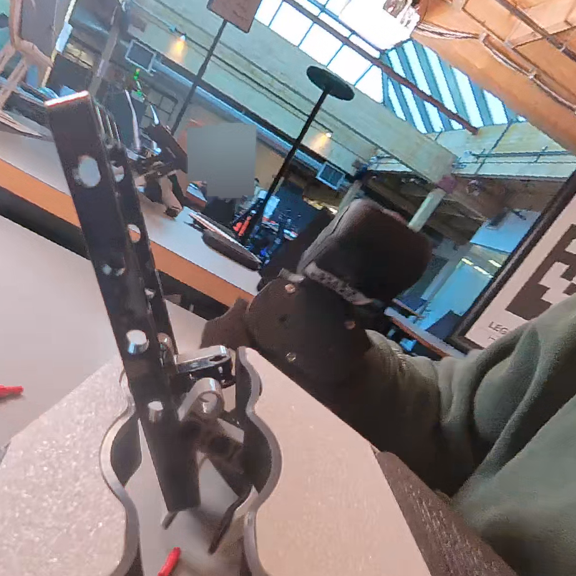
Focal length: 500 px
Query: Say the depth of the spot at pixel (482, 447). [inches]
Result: Somewhere near 18.0 in.
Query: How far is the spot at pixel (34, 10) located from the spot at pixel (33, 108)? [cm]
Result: Straight line: 165.6 cm.
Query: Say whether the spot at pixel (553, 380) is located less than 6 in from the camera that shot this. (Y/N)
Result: N
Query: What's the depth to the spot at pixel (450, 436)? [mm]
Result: Somewhere near 469 mm.
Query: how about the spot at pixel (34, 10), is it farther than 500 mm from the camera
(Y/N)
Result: Y
